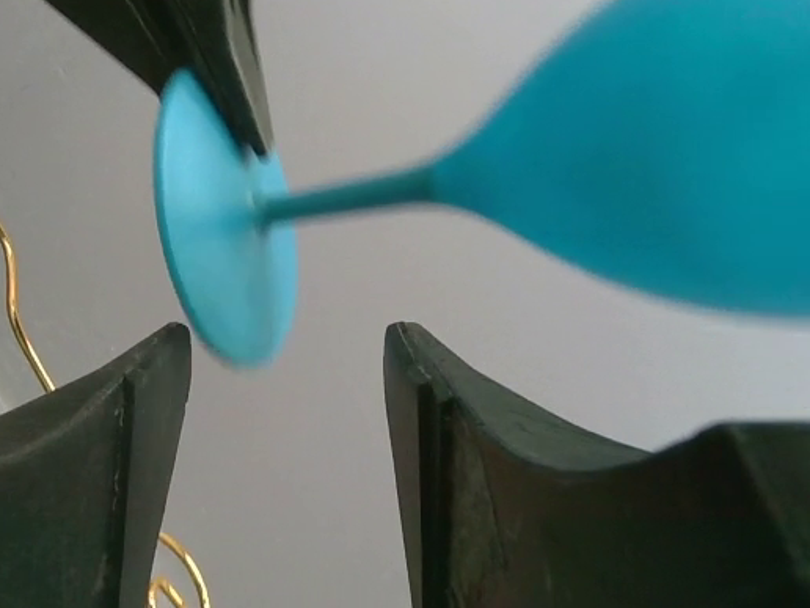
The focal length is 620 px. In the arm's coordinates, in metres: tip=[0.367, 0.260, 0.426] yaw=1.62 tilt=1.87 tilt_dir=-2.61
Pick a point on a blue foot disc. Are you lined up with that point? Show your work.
Blue foot disc: at (234, 272)
Going straight down, the gripper lands at: (274, 339)
Offset right in the image ~ -0.021 m
Offset up in the image ~ -0.006 m, after correcting for the viewing angle (in raw pixels, the point is above the landing spot)
Image right, in the arm's axes = (cos(yaw), sin(yaw)) = (cos(1.62), sin(1.62)) = (-0.049, 0.999)
Image up, in the arm's axes = (-sin(yaw), cos(yaw)) = (-0.999, -0.049)
Move = offset right * image right + offset up * image up = -0.021 * (-0.049, 0.999) + (-0.006) * (-0.999, -0.049) = (0.007, -0.021) m
Goal = tip + move = (0.367, 0.260) + (0.007, -0.021) = (0.374, 0.239) m
Length of the move = sqrt(0.007**2 + (-0.021)**2) = 0.022 m
Lined up (within 0.02 m)? 0.022 >= 0.02, so no
